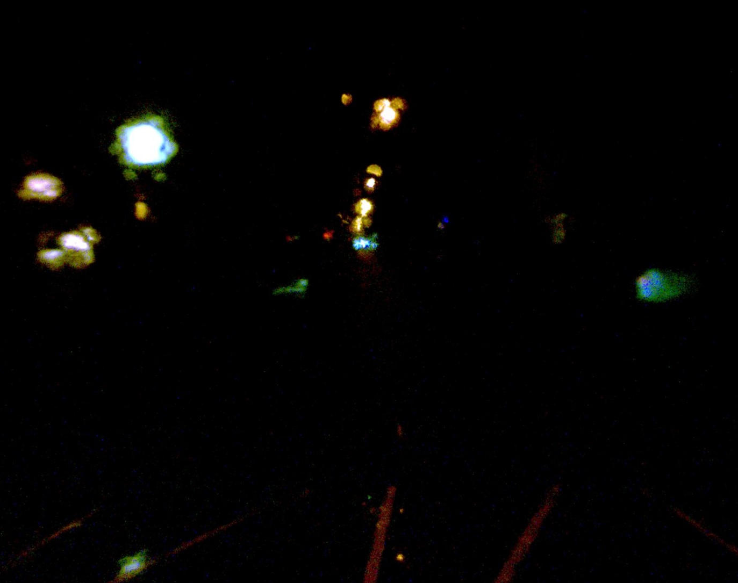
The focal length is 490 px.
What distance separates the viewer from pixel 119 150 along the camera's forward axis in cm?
1026

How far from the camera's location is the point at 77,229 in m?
9.67

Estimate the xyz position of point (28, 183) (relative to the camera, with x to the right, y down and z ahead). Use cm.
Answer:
(-632, -200, 893)

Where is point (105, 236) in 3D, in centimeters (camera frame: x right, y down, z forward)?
(-560, -119, 1020)

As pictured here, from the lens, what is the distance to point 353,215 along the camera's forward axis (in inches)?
2260

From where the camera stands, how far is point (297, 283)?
526 inches

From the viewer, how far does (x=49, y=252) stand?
784cm

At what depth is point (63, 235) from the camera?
952 cm

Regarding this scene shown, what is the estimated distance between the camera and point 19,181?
8988mm

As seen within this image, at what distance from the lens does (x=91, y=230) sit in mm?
9832

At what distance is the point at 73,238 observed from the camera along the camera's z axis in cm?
964
